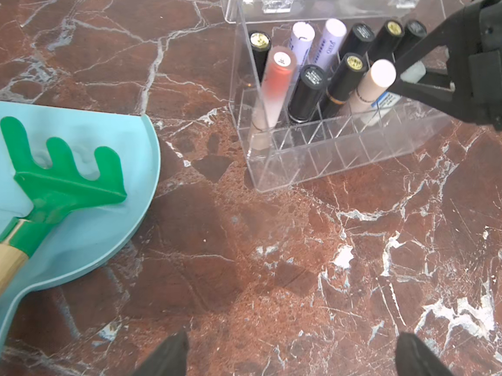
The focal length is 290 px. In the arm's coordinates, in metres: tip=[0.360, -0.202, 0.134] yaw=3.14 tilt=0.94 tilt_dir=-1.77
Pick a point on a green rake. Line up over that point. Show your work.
Green rake: pixel (64, 179)
Spot straight below the gripper: (245, 341)
Offset right in the image ~ -0.129 m
Offset up in the image ~ 0.094 m
Image right, in the arm's axes = (cos(yaw), sin(yaw)) = (cos(3.14), sin(3.14)) = (-1.000, 0.002)
Image up, in the arm's axes = (-sin(yaw), cos(yaw)) = (-0.002, -1.000)
Move = offset right * image right + offset up * image up = -0.129 * (-1.000, 0.002) + 0.094 * (-0.002, -1.000) = (0.129, -0.094) m
New position = tip + move = (0.360, -0.202) + (0.129, -0.094) = (0.489, -0.296) m
Distance to move = sqrt(0.129**2 + (-0.094)**2) = 0.160 m
Lined up before the move (within 0.02 m)? 0.160 >= 0.02, so no
